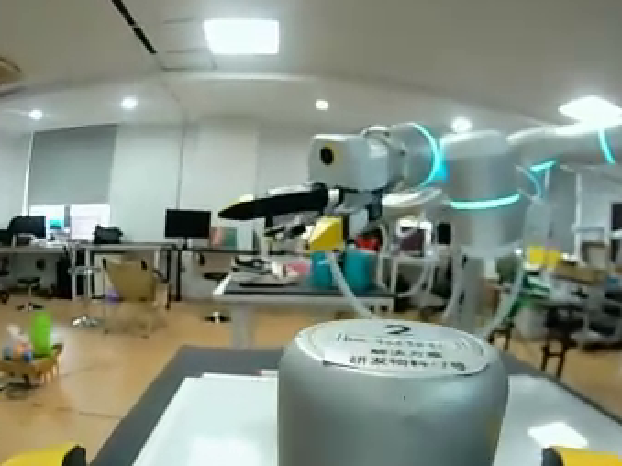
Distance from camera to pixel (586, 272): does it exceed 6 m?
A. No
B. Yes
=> A
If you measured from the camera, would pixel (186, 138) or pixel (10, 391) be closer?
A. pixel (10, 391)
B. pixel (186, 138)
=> A
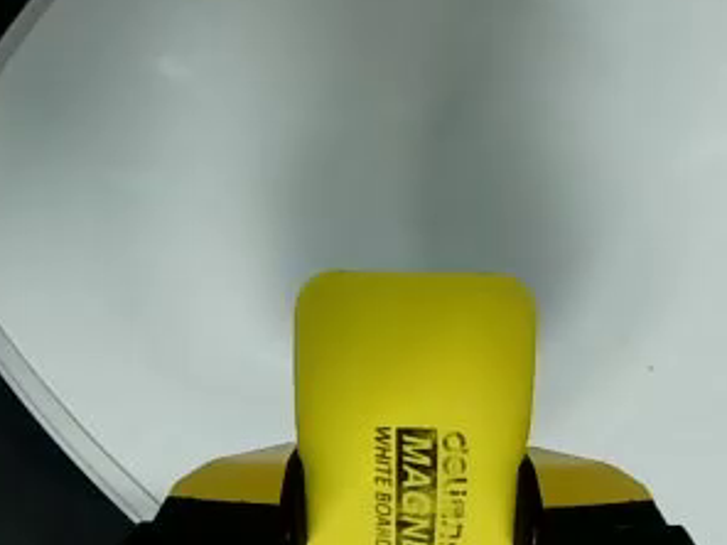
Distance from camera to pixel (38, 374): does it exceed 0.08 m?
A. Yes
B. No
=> A
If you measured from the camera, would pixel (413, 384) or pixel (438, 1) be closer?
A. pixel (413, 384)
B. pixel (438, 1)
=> A
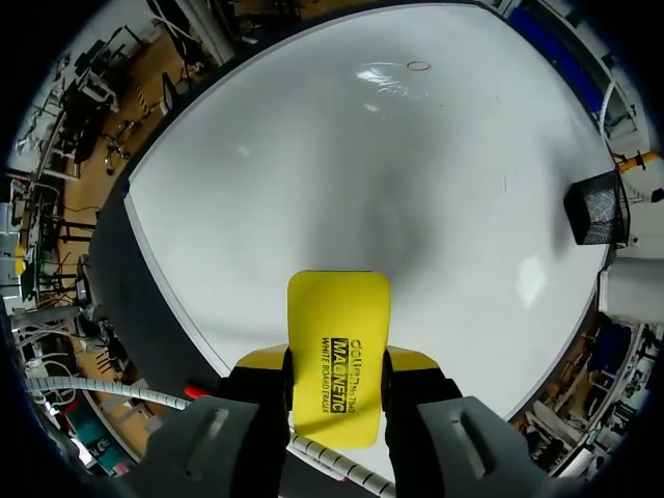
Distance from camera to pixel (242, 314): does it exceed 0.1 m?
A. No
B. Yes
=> B
